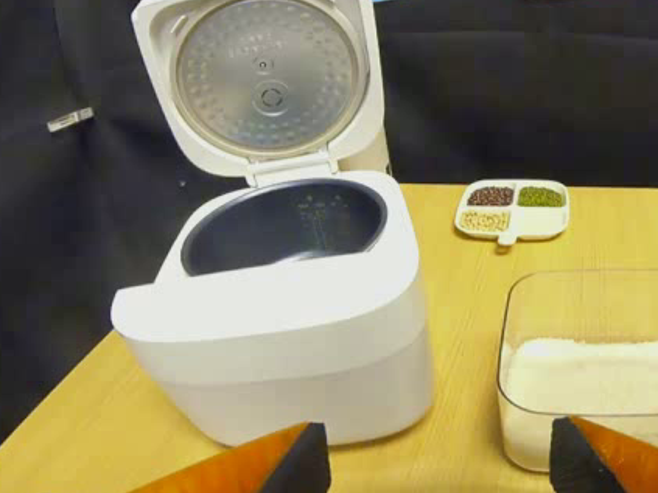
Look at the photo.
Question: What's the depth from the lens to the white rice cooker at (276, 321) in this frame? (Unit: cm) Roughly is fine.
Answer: 29 cm

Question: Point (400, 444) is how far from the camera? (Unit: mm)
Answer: 391 mm

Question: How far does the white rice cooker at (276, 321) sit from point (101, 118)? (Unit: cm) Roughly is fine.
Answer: 88 cm

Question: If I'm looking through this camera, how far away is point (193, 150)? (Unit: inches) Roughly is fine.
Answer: 21 in

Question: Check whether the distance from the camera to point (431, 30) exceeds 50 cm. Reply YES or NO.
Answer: YES

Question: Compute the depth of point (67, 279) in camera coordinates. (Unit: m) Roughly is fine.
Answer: 0.97 m

